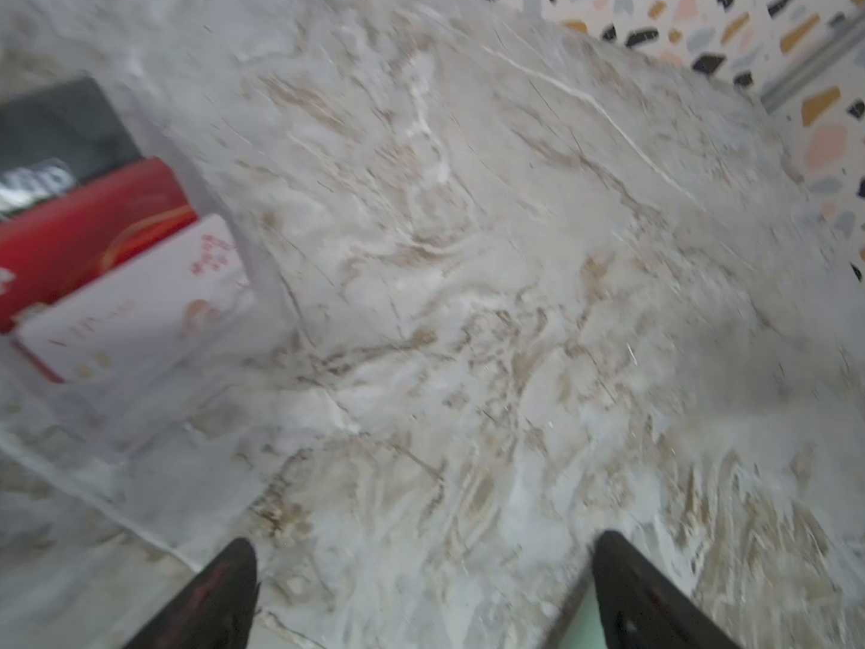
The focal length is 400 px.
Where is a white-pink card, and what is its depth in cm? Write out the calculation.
Pixel: (145, 311)
Edges: (114, 269), (165, 358)
Apparent span = √((165 - 114)² + (358 - 269)²) = 103 px
Physical span ≈ 4.6 cm
Depth = focal length · physical span / apparent span = 400 · 4.6 / 103 = 17.9 cm
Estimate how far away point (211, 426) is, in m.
0.205
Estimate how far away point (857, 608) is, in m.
0.335
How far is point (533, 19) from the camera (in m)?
0.469
